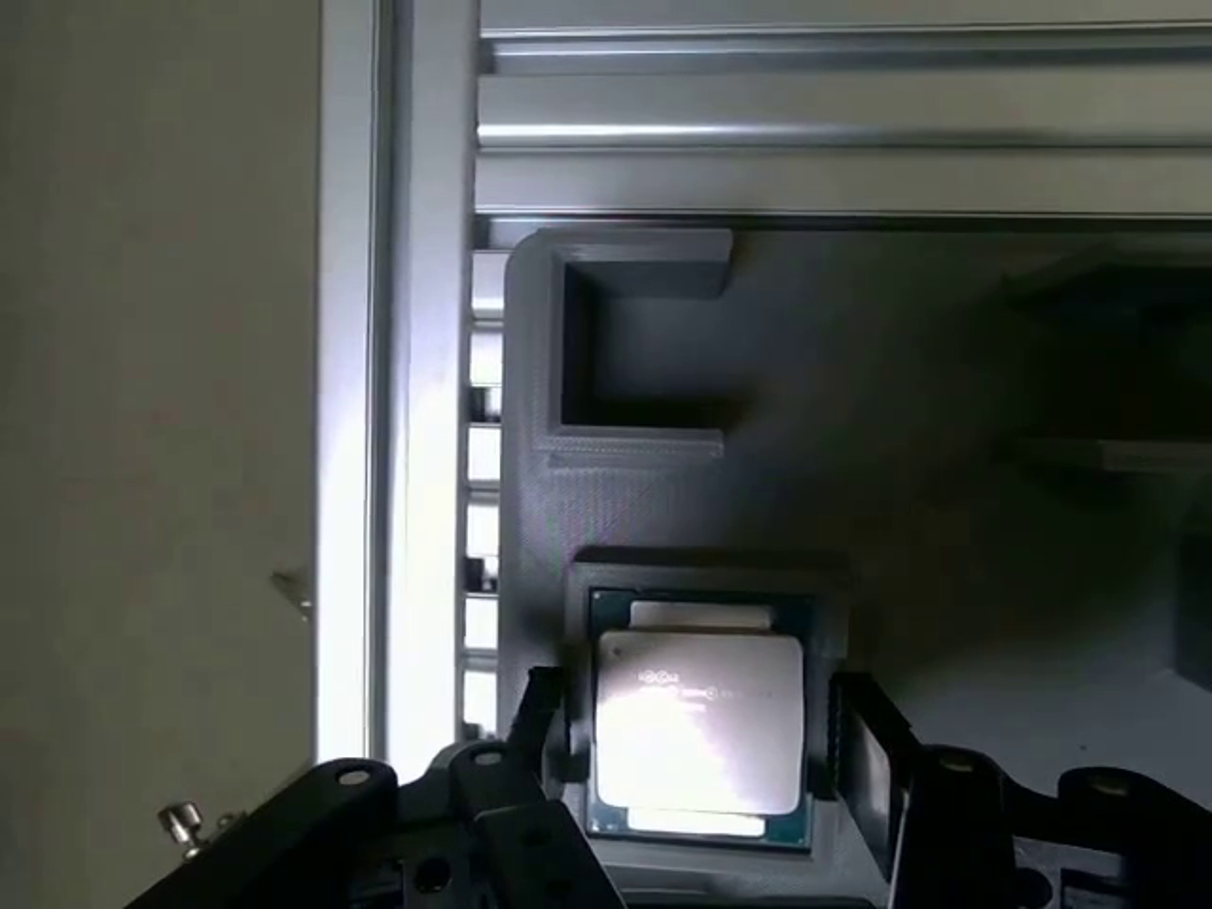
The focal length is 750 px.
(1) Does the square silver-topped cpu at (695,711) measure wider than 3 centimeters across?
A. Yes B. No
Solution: A
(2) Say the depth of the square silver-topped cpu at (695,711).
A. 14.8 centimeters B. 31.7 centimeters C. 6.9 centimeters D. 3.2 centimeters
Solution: A
